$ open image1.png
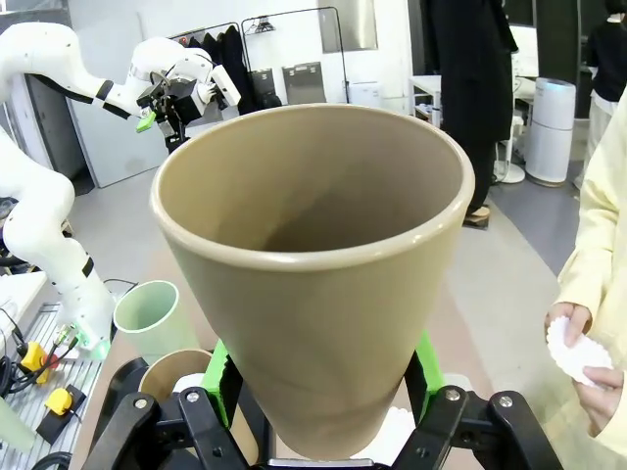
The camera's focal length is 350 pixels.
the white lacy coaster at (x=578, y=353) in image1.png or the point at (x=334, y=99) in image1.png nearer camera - The white lacy coaster at (x=578, y=353) in image1.png
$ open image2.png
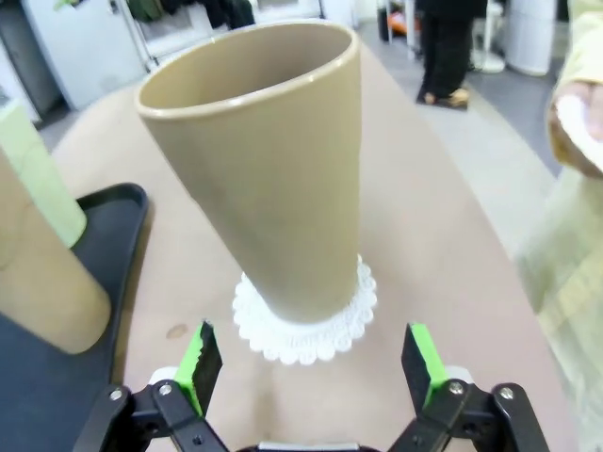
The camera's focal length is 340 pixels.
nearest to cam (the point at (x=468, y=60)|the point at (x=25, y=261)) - The point at (x=25, y=261)
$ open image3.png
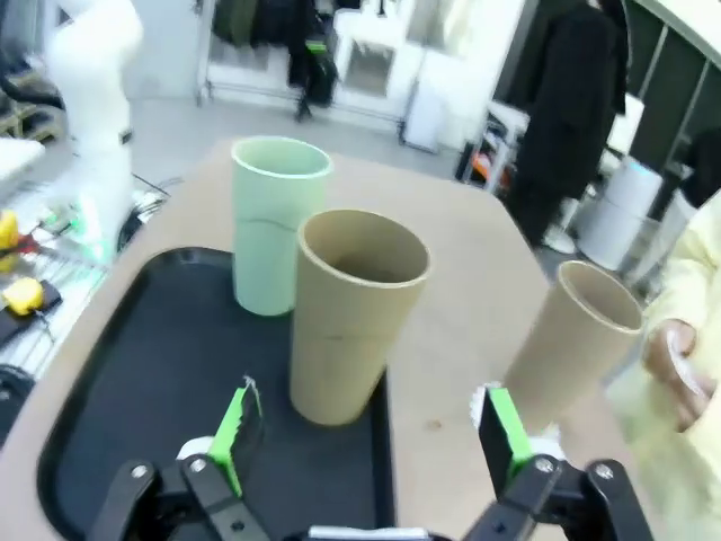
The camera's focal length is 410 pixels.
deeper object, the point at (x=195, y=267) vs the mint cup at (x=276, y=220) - The point at (x=195, y=267)
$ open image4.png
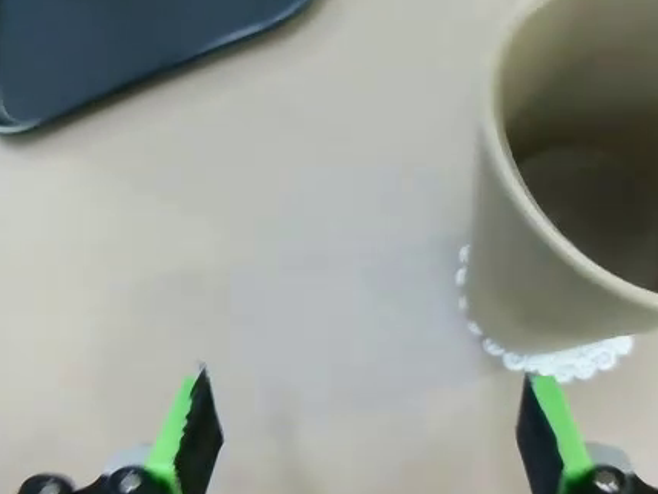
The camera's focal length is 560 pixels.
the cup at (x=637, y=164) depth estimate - 18 centimeters
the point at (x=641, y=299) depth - 10 centimeters
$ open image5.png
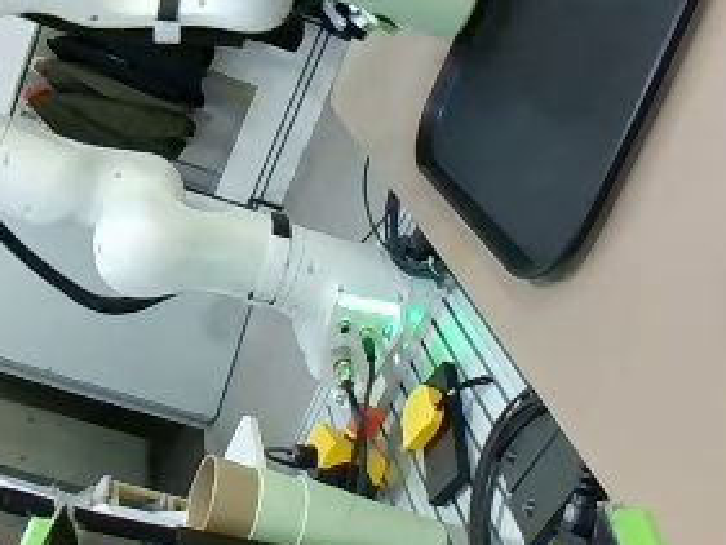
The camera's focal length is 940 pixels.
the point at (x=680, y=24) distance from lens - 53 centimeters
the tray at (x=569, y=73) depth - 65 centimeters
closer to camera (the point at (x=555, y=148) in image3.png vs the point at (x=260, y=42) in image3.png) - The point at (x=555, y=148) in image3.png
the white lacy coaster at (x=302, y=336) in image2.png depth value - 20 centimeters
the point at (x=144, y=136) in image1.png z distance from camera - 367 centimeters
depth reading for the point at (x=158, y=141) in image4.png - 31 centimeters
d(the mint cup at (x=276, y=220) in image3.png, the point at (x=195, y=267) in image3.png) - 16 centimeters
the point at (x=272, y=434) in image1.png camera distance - 38 centimeters
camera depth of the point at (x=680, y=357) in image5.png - 47 centimeters
